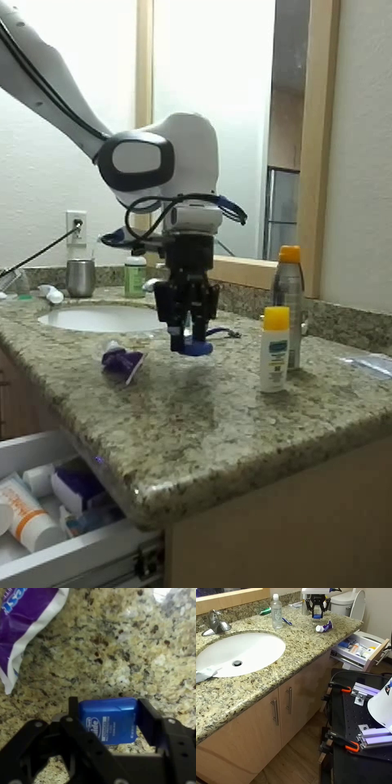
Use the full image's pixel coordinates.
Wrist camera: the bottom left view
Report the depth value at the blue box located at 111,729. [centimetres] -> 15.9 cm
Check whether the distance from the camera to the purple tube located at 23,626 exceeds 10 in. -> No
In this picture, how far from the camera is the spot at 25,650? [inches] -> 7.0 in
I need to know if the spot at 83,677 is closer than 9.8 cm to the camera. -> No
